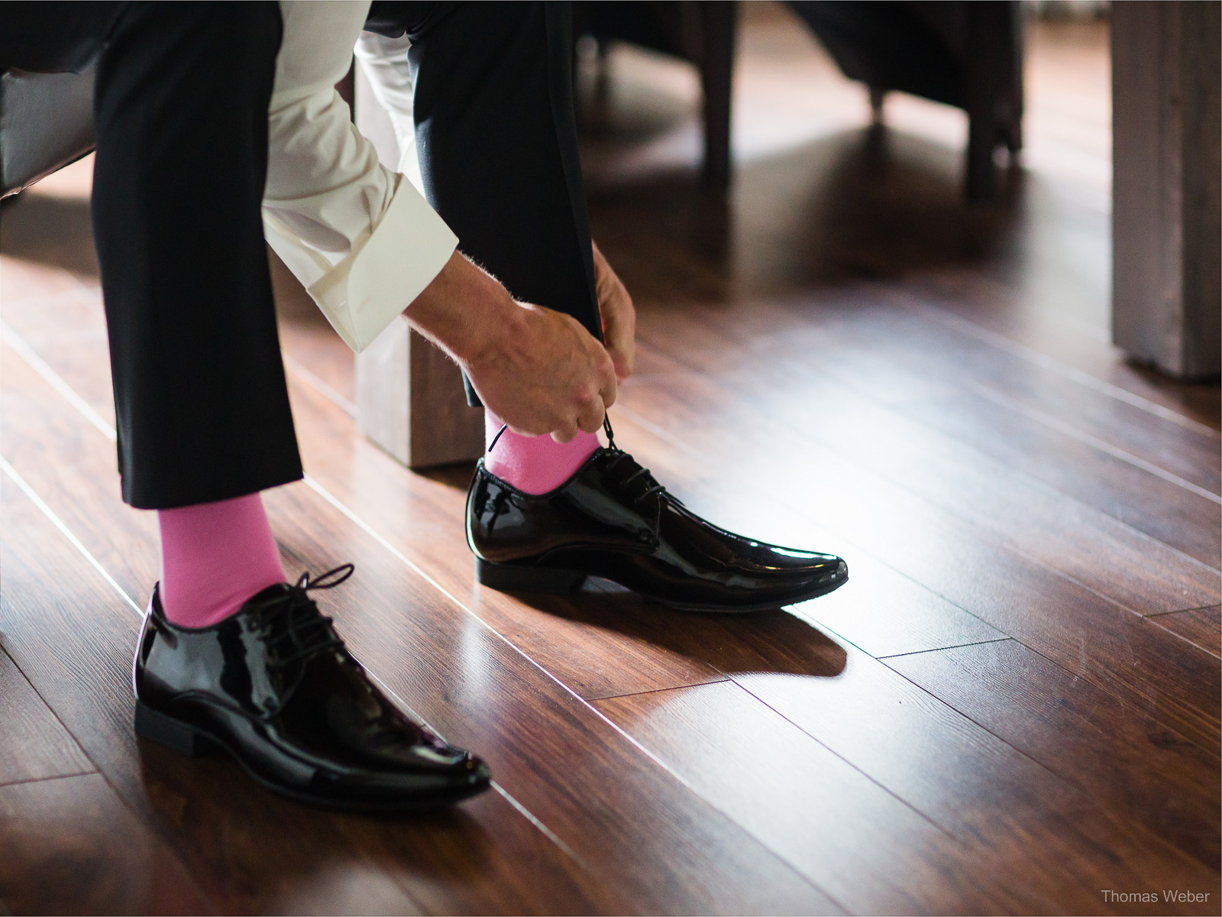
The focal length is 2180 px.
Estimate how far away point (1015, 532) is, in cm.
196.1
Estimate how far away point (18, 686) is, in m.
1.642
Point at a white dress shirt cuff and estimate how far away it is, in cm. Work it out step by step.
Location: (373, 266)
Opposite edges: (311, 294), (451, 230)
Span in pixels = sqrt((451 - 311)^2 + (294 - 230)^2) = 154 px
Actual span ≈ 11.0 cm
Distance from the camera = focal length * actual span / span in pixels = 2180 * 11.0 / 154 = 155.7 cm
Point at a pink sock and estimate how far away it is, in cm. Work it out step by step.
Location: (216, 558)
Opposite edges: (172, 622), (260, 495)
Span in pixels = sqrt((260 - 172)^2 + (622 - 495)^2) = 155 px
Actual span ≈ 10.9 cm
Distance from the camera = focal length * actual span / span in pixels = 2180 * 10.9 / 155 = 153.3 cm
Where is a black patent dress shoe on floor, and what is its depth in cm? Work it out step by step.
Location: (632, 543)
Opposite edges: (467, 513), (844, 581)
Span in pixels = sqrt((844 - 467)^2 + (581 - 513)^2) = 383 px
Actual span ≈ 31.9 cm
Distance from the camera = focal length * actual span / span in pixels = 2180 * 31.9 / 383 = 181.6 cm
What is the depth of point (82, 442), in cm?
217.3
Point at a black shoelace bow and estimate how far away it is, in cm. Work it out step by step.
Location: (304, 620)
Opposite edges: (278, 664), (344, 564)
Span in pixels = sqrt((344 - 278)^2 + (664 - 564)^2) = 120 px
Actual span ≈ 8.5 cm
Distance from the camera = focal length * actual span / span in pixels = 2180 * 8.5 / 120 = 154.4 cm
